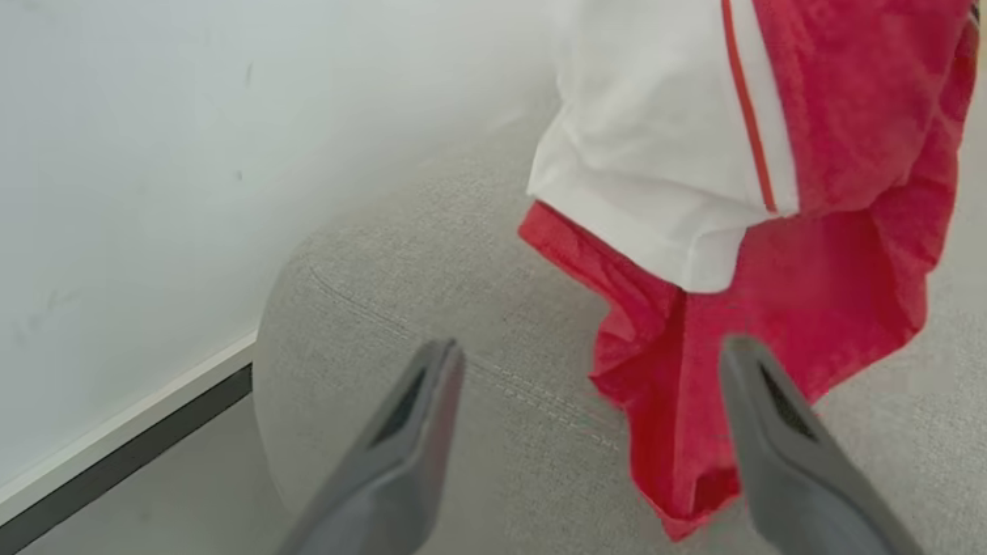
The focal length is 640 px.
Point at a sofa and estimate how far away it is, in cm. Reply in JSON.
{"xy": [983, 488], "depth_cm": 32.1}
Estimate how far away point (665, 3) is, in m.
0.225
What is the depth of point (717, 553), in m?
0.318
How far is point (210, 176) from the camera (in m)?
0.589
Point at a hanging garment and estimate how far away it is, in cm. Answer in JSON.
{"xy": [787, 70], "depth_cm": 20.4}
